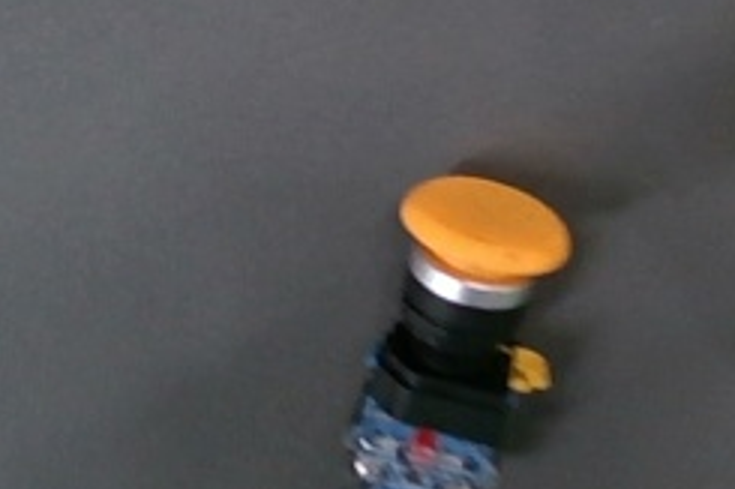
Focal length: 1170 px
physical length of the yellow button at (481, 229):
38 mm
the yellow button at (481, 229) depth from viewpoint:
252 mm
